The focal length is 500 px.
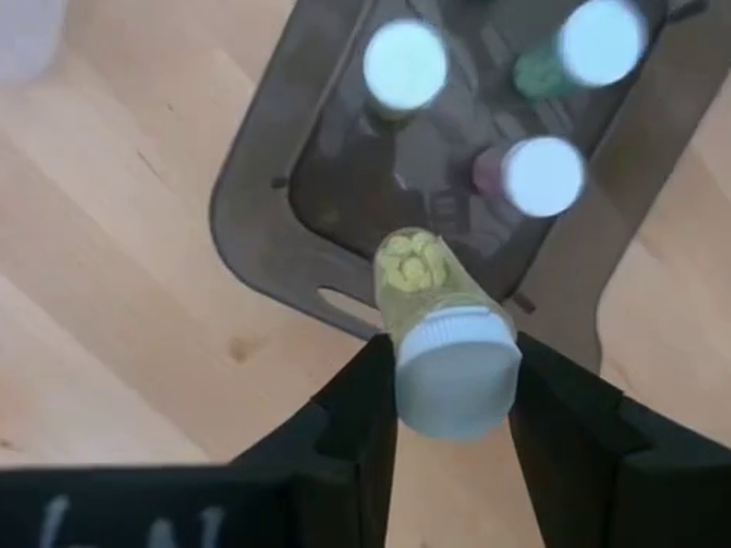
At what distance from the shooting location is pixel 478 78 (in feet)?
0.722

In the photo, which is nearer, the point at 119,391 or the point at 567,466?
the point at 567,466

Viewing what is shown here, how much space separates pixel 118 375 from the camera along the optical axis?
249mm

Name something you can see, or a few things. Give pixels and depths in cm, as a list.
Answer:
- small white-capped bottle (443, 343): 8.8 cm
- dark grey bin (678, 145): 22.8 cm

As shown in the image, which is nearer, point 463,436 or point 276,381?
point 463,436

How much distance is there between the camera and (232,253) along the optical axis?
0.235 m

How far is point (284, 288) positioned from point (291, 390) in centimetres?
5.3

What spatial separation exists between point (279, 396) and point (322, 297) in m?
0.056

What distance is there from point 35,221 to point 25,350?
0.063 metres

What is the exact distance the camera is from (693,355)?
9.91 inches

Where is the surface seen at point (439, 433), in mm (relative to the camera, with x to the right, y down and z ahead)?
(15, 31, 96)

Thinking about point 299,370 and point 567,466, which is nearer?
point 567,466

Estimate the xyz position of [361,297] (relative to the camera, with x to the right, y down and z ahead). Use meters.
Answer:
(-0.001, 0.011, 0.241)

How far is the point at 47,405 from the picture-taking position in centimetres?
25.2

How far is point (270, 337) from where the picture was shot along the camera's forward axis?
0.246 metres

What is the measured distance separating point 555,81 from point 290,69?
11.3 cm

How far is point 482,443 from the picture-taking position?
0.260 metres

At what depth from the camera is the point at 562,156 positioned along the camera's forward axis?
6.48 inches
